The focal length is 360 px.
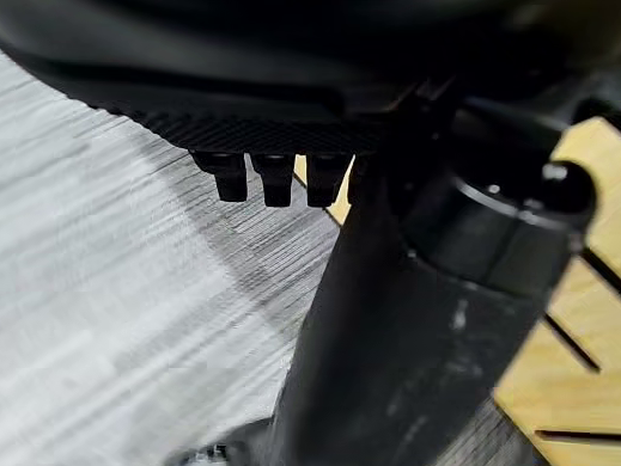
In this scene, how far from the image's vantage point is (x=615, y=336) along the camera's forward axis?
31.0 cm

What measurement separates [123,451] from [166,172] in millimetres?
464

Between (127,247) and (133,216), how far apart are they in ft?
0.196

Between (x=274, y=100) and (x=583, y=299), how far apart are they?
0.364 meters

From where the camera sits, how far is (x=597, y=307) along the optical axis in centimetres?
30.8

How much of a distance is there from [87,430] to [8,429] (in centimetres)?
11.0

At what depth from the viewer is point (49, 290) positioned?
0.570 m

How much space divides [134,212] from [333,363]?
26.15 inches

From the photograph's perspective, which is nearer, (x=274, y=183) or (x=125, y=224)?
(x=274, y=183)

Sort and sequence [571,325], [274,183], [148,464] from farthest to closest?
[148,464], [571,325], [274,183]

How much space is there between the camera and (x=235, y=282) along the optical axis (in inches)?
23.98

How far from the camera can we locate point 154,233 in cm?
63.1

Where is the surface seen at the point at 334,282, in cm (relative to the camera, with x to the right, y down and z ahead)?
(0.4, 0.9, 6.5)

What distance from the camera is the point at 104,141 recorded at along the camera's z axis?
27.51 inches

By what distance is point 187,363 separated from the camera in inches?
21.64

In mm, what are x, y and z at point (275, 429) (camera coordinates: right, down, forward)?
(-9, 53, 94)

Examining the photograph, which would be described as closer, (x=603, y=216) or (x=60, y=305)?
(x=603, y=216)

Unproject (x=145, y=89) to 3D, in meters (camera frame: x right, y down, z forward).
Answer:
(-0.024, -0.021, 0.053)

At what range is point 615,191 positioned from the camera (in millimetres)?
244

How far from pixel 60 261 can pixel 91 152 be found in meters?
0.221

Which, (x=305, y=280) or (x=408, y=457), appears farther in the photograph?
(x=305, y=280)

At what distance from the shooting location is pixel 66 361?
533 millimetres

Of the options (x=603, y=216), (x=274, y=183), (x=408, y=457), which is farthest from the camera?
(x=603, y=216)
